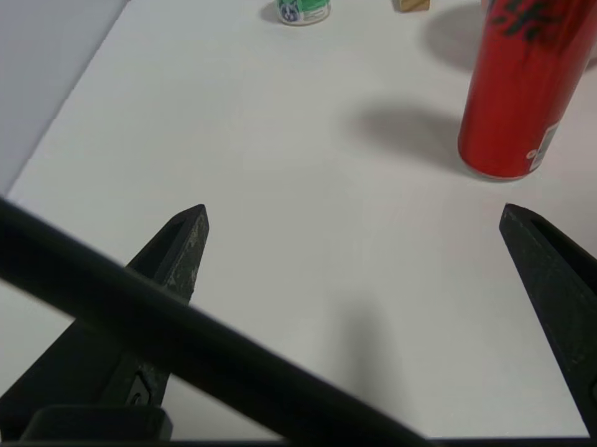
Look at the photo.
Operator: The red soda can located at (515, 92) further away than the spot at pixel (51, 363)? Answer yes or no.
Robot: yes
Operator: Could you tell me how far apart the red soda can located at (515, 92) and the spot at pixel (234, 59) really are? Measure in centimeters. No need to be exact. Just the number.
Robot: 29
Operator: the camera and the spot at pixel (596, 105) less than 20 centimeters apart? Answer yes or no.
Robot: no
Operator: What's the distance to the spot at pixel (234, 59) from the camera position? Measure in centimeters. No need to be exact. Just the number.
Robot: 41
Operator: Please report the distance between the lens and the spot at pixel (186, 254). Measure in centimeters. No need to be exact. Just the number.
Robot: 10
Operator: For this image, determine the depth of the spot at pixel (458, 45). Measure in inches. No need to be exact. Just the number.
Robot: 15
